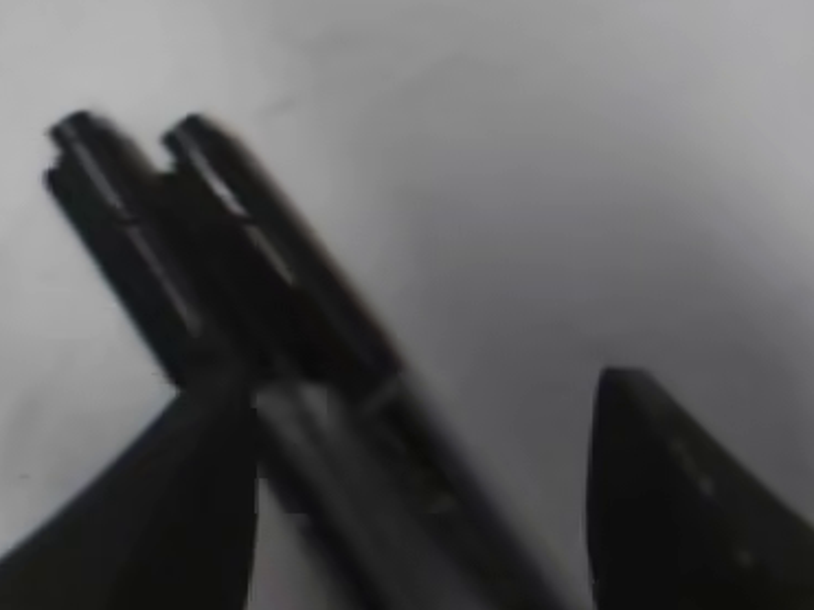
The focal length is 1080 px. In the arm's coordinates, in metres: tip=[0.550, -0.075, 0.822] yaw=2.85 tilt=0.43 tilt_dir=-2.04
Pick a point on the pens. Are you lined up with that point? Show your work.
Pens: at (270, 229)
Going straight down, the gripper lands at: (390, 382)
Offset right in the picture ≈ -0.019 m
Offset up in the picture ≈ 0.024 m
Picture right, in the arm's axes = (cos(yaw), sin(yaw)) = (cos(2.85), sin(2.85)) = (-0.958, 0.287)
Picture up, in the arm's axes = (-sin(yaw), cos(yaw)) = (-0.287, -0.958)
Move = offset right · picture right + offset up · picture up = -0.019 · (-0.958, 0.287) + 0.024 · (-0.287, -0.958) = (0.011, -0.028) m
Target = tip + move = (0.550, -0.075) + (0.011, -0.028) = (0.561, -0.103) m
Distance to move = √(0.011² + (-0.028)²) = 0.030 m
Lined up (within 0.02 m)? 0.030 ≥ 0.02, so no
